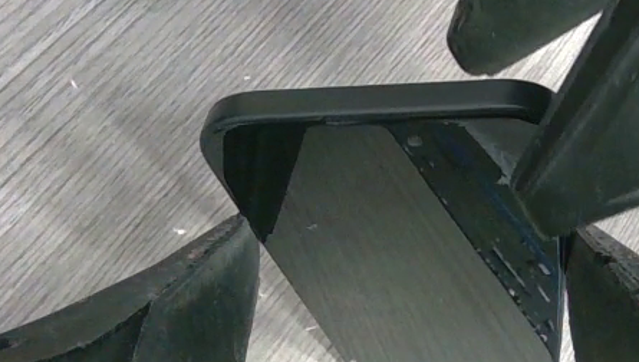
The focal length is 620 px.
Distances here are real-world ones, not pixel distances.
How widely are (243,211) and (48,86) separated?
0.09 metres

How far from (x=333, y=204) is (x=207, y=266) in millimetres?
31

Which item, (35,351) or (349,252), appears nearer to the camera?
(35,351)

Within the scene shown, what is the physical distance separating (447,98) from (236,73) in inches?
5.07

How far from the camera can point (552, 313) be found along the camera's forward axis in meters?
0.14

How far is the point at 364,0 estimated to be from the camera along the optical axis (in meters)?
0.24

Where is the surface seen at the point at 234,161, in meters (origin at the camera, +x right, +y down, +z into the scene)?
(-0.016, -0.004, 0.127)

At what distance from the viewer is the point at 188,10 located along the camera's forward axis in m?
0.22

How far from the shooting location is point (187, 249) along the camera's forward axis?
125 mm

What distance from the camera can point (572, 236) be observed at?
130 millimetres

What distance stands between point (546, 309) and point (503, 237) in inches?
1.20

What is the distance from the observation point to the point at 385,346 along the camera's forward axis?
7.44 inches

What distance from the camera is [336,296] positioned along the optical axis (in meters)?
0.17

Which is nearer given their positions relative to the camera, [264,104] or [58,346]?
[58,346]

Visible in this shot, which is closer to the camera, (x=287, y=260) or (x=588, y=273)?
(x=588, y=273)

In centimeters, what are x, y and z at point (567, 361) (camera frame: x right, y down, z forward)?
(10.8, 7.9, 25.9)

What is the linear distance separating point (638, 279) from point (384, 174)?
5.0cm

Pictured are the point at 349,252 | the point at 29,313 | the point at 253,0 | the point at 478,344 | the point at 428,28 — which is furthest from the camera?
the point at 428,28

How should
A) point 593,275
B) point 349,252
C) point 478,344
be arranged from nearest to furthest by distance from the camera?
point 593,275 < point 349,252 < point 478,344

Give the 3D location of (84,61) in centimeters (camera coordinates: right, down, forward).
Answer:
(-7.2, -3.8, 20.6)

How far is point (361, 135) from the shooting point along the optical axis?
112 mm

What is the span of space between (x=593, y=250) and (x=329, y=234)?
0.191 ft

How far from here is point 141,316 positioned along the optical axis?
9.2 cm
